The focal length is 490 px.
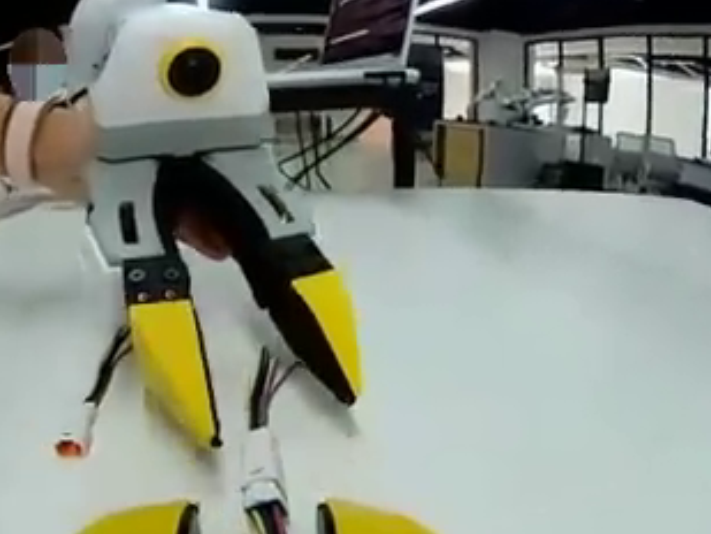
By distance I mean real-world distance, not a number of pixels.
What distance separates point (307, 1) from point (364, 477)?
19.633 ft

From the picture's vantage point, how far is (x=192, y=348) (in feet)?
0.473

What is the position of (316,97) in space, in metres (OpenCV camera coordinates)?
(-0.040, -0.203, 0.561)

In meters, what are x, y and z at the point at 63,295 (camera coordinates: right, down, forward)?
(-0.179, 0.017, 0.261)

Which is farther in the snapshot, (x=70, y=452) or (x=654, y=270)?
(x=654, y=270)

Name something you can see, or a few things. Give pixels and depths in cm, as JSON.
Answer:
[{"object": "connector", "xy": [261, 475], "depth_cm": 12.4}]

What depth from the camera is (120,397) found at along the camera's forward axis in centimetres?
16.9

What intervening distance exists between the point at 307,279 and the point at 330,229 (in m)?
0.261

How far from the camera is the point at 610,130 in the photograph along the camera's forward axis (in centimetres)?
504.4

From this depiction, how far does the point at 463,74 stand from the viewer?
552.1cm

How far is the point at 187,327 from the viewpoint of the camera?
148 mm

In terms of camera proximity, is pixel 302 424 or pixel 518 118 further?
pixel 518 118

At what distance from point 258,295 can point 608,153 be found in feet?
17.946

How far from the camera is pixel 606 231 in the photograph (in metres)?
0.486

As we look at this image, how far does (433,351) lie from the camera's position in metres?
0.223

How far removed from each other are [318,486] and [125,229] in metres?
0.118

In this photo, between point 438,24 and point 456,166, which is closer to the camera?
point 456,166

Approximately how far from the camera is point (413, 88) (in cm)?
56.3
